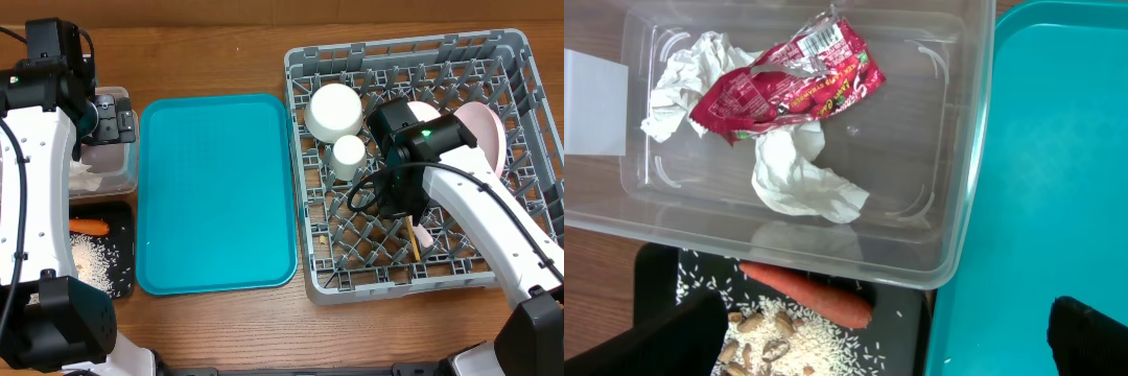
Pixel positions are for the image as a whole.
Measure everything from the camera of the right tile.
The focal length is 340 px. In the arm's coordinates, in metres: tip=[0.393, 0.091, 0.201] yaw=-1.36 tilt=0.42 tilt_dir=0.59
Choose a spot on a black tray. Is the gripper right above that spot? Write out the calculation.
Black tray: at (909, 329)
Spot straight below the gripper: (926, 212)
Error right in the image ~ -0.014 m
Error up in the image ~ -0.107 m
Image right, in the arm's axes = (cos(yaw), sin(yaw)) = (cos(-1.36), sin(-1.36)) = (0.209, -0.978)
Image up, in the arm's axes = (-sin(yaw), cos(yaw)) = (0.978, 0.209)
Move = error right * image right + error up * image up = -0.014 * (0.209, -0.978) + (-0.107) * (0.978, 0.209) = (-0.108, -0.009) m
Goal = tip + move = (0.393, 0.091) + (-0.108, -0.009) = (0.285, 0.082) m
Length of the move = sqrt((-0.108)**2 + (-0.009)**2) = 0.108 m
Lined up (within 0.02 m)? 0.108 >= 0.02, so no
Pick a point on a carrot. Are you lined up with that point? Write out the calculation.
Carrot: at (810, 293)
Spot straight below the gripper: (926, 212)
Error right in the image ~ -0.099 m
Error up in the image ~ -0.072 m
Image right, in the arm's axes = (cos(yaw), sin(yaw)) = (cos(-1.36), sin(-1.36)) = (0.209, -0.978)
Image up, in the arm's axes = (-sin(yaw), cos(yaw)) = (0.978, 0.209)
Move = error right * image right + error up * image up = -0.099 * (0.209, -0.978) + (-0.072) * (0.978, 0.209) = (-0.091, 0.082) m
Goal = tip + move = (0.393, 0.091) + (-0.091, 0.082) = (0.302, 0.173) m
Length of the move = sqrt((-0.091)**2 + 0.082**2) = 0.122 m
Lined up (within 0.02 m)? 0.122 >= 0.02, so no
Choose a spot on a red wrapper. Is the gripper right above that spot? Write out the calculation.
Red wrapper: at (783, 89)
Spot straight below the gripper: (926, 212)
Error right in the image ~ -0.108 m
Error up in the image ~ 0.099 m
Image right, in the arm's axes = (cos(yaw), sin(yaw)) = (cos(-1.36), sin(-1.36)) = (0.209, -0.978)
Image up, in the arm's axes = (-sin(yaw), cos(yaw)) = (0.978, 0.209)
Move = error right * image right + error up * image up = -0.108 * (0.209, -0.978) + 0.099 * (0.978, 0.209) = (0.074, 0.126) m
Goal = tip + move = (0.393, 0.091) + (0.074, 0.126) = (0.467, 0.217) m
Length of the move = sqrt(0.074**2 + 0.126**2) = 0.146 m
Lined up (within 0.02 m)? 0.146 >= 0.02, so no
